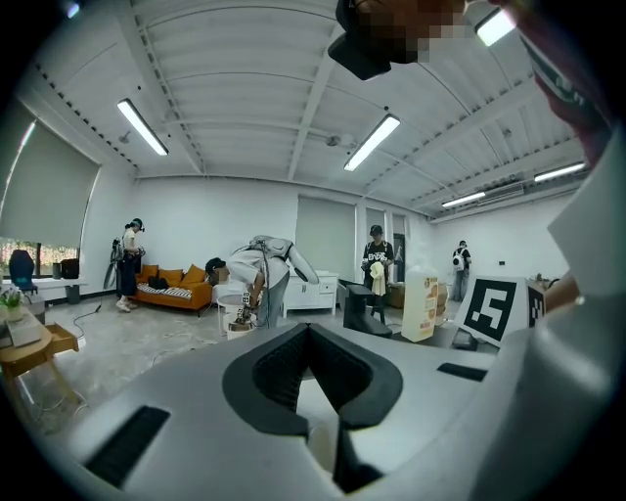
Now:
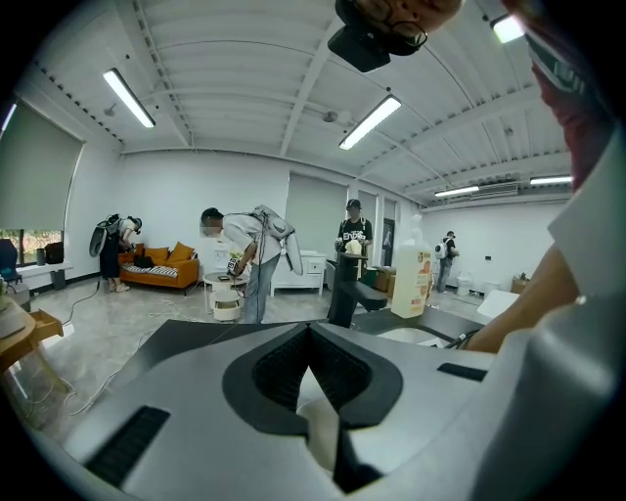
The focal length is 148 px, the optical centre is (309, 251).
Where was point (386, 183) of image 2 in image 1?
[393, 198]
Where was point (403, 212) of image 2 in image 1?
[412, 226]
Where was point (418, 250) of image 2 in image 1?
[424, 276]
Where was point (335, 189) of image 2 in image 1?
[343, 208]
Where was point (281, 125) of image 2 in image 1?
[287, 151]
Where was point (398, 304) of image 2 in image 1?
[408, 328]
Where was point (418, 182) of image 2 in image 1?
[424, 194]
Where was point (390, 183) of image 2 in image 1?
[397, 198]
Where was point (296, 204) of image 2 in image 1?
[306, 226]
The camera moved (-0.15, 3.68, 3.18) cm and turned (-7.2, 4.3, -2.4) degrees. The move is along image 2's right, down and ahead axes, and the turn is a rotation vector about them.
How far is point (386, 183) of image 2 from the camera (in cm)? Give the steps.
Same point in image 1: (393, 198)
Lens distortion: too large to triangulate
Estimated depth ≈ 331.1 cm
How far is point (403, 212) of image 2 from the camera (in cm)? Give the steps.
Same point in image 1: (412, 226)
Lens distortion: too large to triangulate
Estimated depth ≈ 388.7 cm
